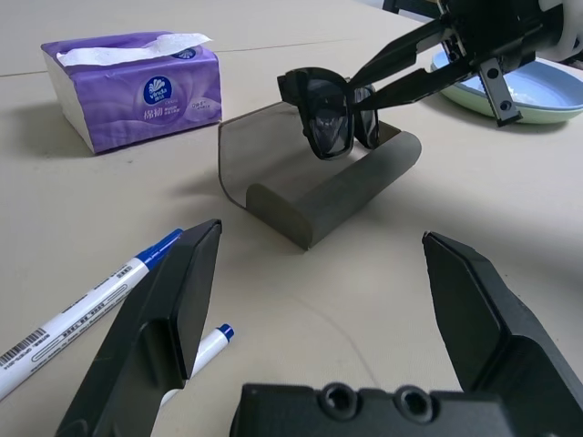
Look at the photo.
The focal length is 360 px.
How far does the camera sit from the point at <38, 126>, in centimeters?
The point at <38, 126> sits about 31 cm away.
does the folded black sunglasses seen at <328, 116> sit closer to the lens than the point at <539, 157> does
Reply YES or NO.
YES
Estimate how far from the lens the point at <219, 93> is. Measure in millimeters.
Somewhere near 325 mm.
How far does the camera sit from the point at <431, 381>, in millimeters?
169 mm, roughly.
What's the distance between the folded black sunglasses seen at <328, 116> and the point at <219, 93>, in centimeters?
My estimate is 14 cm.
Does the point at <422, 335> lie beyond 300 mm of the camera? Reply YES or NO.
NO
